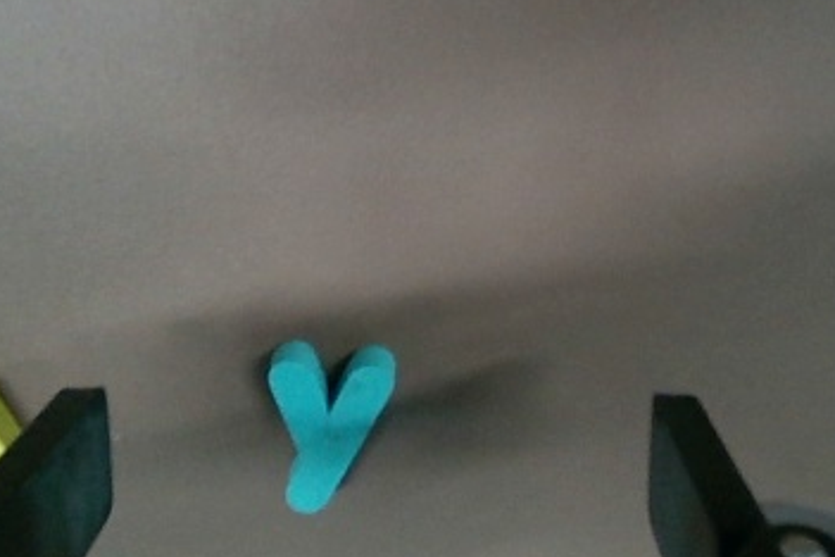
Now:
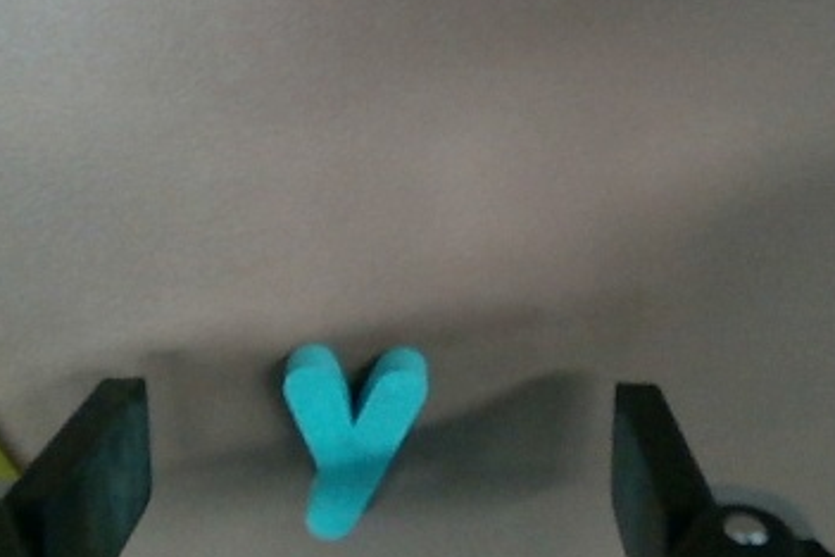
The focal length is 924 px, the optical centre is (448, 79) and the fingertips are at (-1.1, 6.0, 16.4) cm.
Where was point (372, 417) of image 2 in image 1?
[345, 406]
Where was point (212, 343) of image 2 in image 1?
[209, 333]
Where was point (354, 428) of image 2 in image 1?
[330, 415]
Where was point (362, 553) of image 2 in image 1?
[337, 523]
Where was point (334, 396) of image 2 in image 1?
[312, 387]
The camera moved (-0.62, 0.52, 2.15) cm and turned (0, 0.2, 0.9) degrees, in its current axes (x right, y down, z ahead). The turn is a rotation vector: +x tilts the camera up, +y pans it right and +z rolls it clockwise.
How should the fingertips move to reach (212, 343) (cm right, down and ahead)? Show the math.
In image 1: (209, 333)
Lens distortion: small
Corrected for the turn = (209, 333) rotated by (0, -0.2, -0.9) degrees = (210, 337)
Parallax in y = 337 − 343 = -6 px, too small to triangulate
Estimated depth ≈ 15.8 cm
Right of the camera = (x − centre x) × depth ÷ focal length = (212 − 448) × 15.8 ÷ 924 = -4.0 cm
Down from the camera = (y − centre y) × depth ÷ focal length = (343 − 79) × 15.8 ÷ 924 = 4.5 cm
Offset = (right, down, depth) − fingertips = (-4.0, 4.5, 15.8) − (-1.1, 6.0, 16.4) = (-2.9, -1.5, -0.6) cm
Between the fingers? maybe
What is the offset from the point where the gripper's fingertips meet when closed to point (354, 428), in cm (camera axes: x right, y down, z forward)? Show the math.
In image 1: (330, 415)
Lens distortion: small
Corrected for the turn = (330, 415) rotated by (0, -0.2, -0.9) degrees = (332, 417)
Parallax in x = 332 − 354 = -22 px
Pixels from centre = 332 − 448 = -116 px
Depth = (focal length × move right − pixels from centre × move ahead) ÷ parallax = (924 × (-0.62) − (-116) × 2.15) ÷ (-22) = (-572.88 − (-249.4)) ÷ (-22) = -323.48 ÷ (-22) = 14.7 cm
Right of the camera = (x − centre x) × depth ÷ focal length = (354 − 448) × 14.7 ÷ 924 = -1.5 cm
Down from the camera = (y − centre y) × depth ÷ focal length = (428 − 79) × 14.7 ÷ 924 = 5.6 cm
Offset = (right, down, depth) − fingertips = (-1.5, 5.6, 14.7) − (-1.1, 6.0, 16.4) = (-0.4, -0.4, -1.7) cm
Between the fingers? yes
